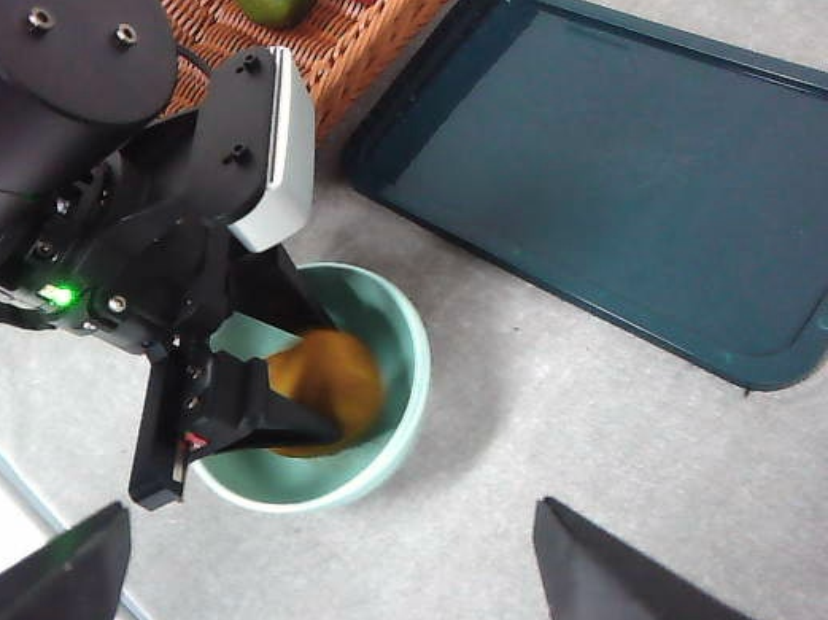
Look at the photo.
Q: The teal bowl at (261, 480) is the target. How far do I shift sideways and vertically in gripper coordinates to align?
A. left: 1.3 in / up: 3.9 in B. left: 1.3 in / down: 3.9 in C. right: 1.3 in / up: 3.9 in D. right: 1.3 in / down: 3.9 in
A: B. left: 1.3 in / down: 3.9 in
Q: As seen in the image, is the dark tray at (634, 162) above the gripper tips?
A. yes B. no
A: A. yes
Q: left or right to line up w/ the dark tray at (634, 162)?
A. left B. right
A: B. right
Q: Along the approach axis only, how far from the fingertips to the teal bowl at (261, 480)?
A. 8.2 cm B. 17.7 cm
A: B. 17.7 cm
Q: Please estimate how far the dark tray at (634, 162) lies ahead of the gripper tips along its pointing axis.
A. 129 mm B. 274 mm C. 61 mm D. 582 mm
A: B. 274 mm
